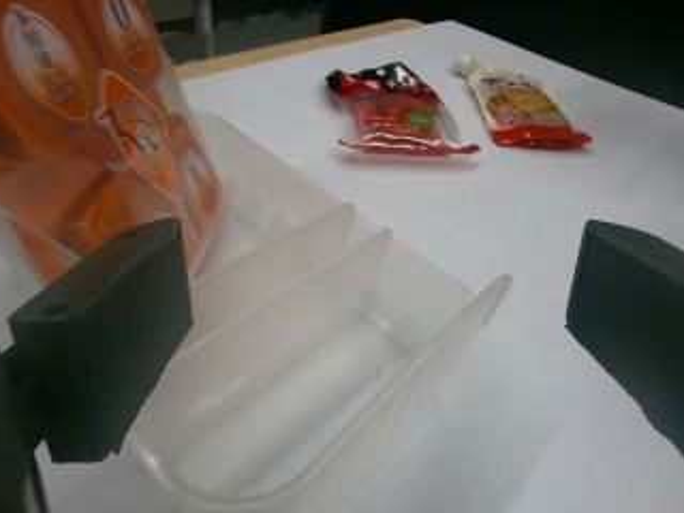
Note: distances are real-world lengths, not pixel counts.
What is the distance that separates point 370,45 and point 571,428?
48.8 cm

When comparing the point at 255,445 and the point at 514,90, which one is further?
the point at 514,90

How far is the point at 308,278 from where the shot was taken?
0.188 m

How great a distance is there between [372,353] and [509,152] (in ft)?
0.846

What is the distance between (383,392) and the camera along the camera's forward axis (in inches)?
4.78

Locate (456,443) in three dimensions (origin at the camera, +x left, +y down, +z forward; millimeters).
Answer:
(-52, 85, 210)

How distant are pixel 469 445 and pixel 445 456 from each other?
0.043 feet

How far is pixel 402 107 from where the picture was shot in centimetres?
39.9

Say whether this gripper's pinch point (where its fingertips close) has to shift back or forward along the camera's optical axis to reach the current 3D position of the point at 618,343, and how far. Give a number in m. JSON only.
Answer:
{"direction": "back", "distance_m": 0.021}

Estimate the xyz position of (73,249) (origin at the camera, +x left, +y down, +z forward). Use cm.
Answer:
(9.1, -0.3, 15.9)

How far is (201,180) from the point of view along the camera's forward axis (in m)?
0.256

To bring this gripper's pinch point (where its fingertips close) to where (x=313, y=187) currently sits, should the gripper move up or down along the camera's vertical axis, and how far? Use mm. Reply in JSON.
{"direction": "up", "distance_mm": 33}

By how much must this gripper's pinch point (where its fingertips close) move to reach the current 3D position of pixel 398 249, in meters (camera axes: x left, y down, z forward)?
(-0.020, 0.001, 0.115)

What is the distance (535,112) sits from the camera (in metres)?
0.434

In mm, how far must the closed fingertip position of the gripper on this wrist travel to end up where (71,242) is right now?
111

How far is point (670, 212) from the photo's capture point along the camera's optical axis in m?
0.370

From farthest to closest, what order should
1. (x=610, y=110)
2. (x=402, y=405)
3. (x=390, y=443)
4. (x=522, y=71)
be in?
(x=522, y=71)
(x=610, y=110)
(x=390, y=443)
(x=402, y=405)

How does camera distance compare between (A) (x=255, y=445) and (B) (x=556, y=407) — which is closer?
(A) (x=255, y=445)

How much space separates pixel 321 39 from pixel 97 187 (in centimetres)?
51.8

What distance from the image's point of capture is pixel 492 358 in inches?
9.70

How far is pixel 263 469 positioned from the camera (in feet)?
0.633

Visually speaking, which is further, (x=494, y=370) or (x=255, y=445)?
(x=494, y=370)

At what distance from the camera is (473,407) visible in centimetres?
22.4

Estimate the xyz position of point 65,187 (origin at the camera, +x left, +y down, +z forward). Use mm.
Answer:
(92, -23, 155)

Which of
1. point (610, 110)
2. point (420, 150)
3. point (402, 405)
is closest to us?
point (402, 405)

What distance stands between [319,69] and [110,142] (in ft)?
1.180

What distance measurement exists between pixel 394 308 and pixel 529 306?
92mm
